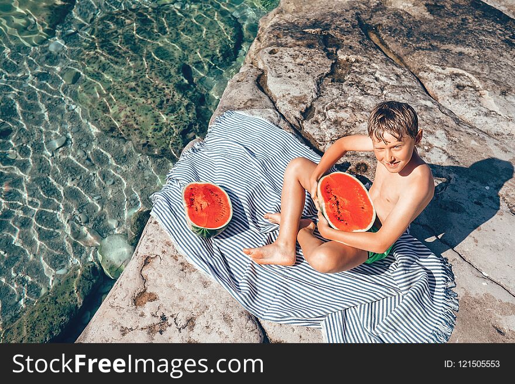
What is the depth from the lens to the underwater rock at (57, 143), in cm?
691.0
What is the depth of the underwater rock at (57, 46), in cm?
818.8
